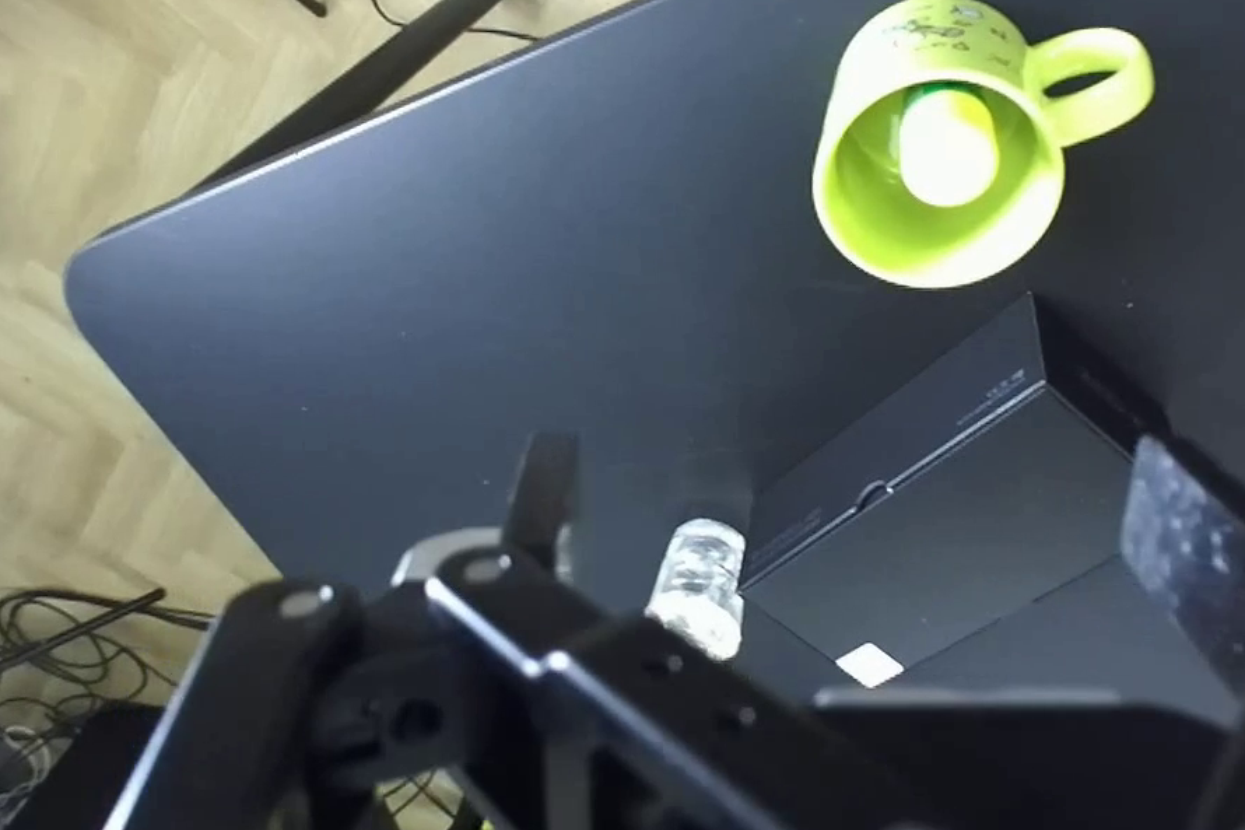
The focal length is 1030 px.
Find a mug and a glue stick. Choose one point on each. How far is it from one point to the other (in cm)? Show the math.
Mug: at (958, 35), depth: about 37.0 cm
Glue stick: at (946, 147), depth: about 33.5 cm
Difference in the image plane: about 5.0 cm
Depth difference = 37.0 - 33.5 = 3.5 cm
Straight-line distance = sqrt(difference in the image plane^2 + depth difference^2) = sqrt(5.0^2 + 3.5^2) = 6.1 cm
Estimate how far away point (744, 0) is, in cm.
44.0
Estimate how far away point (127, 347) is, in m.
0.64
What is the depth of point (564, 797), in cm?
9.7
